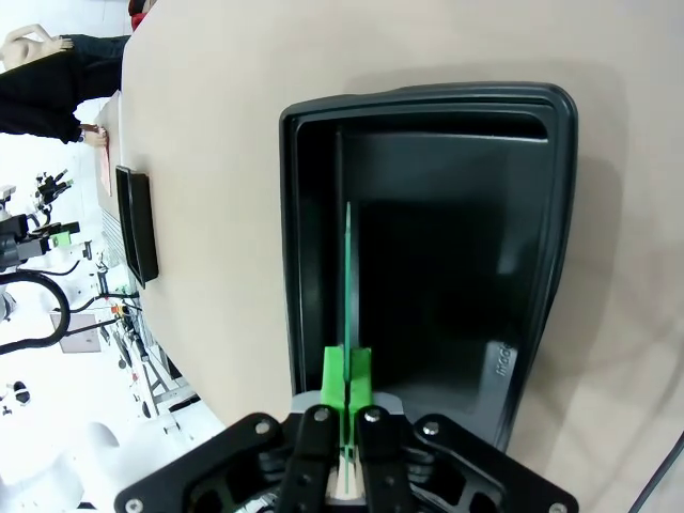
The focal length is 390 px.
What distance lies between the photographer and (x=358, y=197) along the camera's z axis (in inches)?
7.73

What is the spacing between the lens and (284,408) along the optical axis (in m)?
0.32

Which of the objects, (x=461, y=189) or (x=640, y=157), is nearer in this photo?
(x=640, y=157)

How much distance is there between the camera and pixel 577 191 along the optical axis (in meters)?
0.12

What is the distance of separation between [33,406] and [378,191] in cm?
346.5

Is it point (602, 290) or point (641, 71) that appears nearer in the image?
point (641, 71)

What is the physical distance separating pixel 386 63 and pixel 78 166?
324.3 centimetres

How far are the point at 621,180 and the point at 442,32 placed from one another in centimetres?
9.4

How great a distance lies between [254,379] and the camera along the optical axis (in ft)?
1.17

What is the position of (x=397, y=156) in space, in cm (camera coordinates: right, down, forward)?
(2.6, -5.2, 17.2)

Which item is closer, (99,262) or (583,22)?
(583,22)

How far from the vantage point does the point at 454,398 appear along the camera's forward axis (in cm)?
17.5

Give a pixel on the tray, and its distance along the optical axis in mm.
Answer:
(428, 96), 119 mm

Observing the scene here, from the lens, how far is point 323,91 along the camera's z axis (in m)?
0.20

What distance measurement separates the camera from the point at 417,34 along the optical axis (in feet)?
0.48

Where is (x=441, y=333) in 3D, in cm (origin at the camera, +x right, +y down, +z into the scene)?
(4.8, 3.1, 17.4)

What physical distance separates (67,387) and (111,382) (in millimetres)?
405

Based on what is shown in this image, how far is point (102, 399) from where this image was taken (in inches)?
104.86
